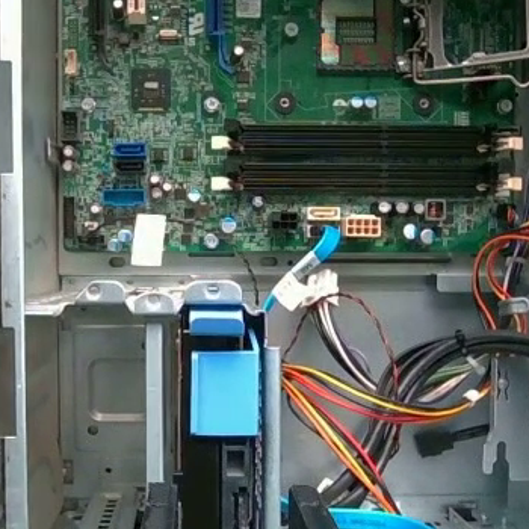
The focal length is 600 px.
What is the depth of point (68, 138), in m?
0.310
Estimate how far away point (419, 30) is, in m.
0.312
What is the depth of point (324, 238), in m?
0.273
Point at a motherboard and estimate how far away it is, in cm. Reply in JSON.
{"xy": [280, 77], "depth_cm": 31.7}
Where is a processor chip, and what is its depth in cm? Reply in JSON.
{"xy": [357, 37], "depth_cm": 31.5}
